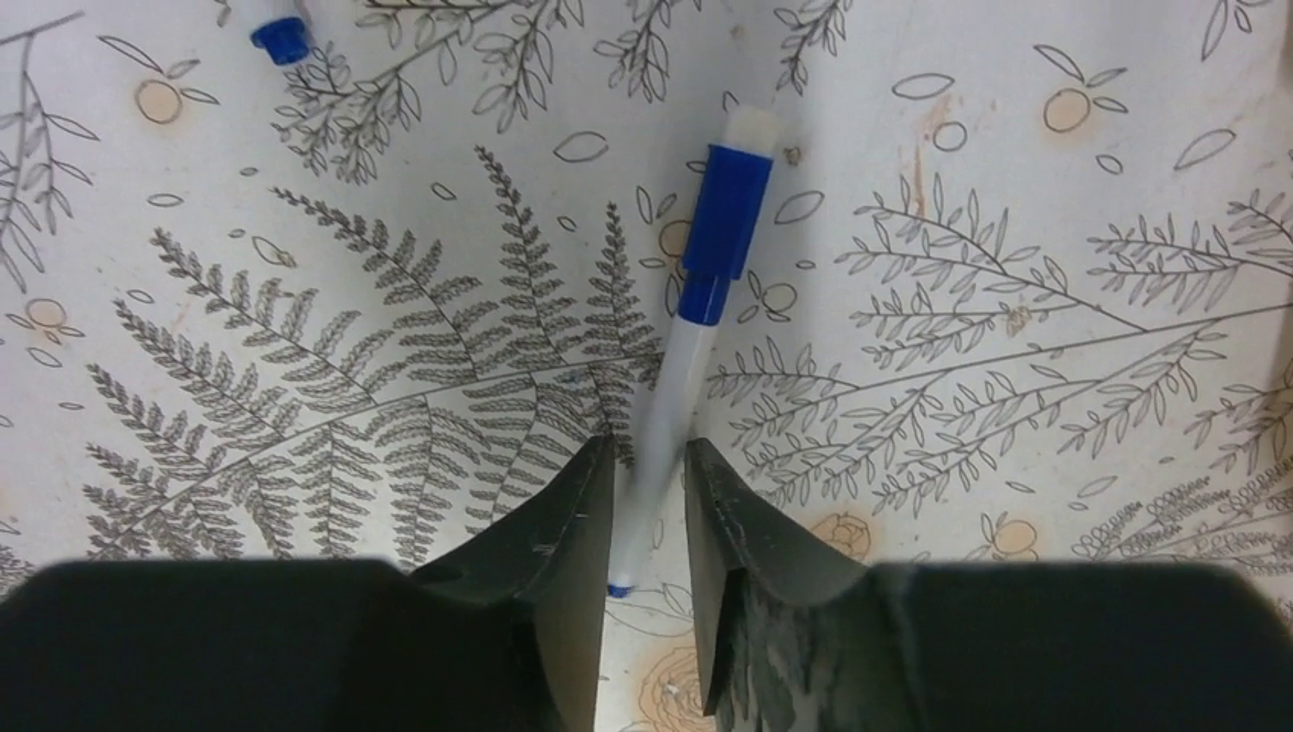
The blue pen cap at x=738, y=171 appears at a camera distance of 12.7 cm.
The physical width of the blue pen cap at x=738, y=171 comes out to 1.2 cm.
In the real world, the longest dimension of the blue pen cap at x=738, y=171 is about 3.5 cm.
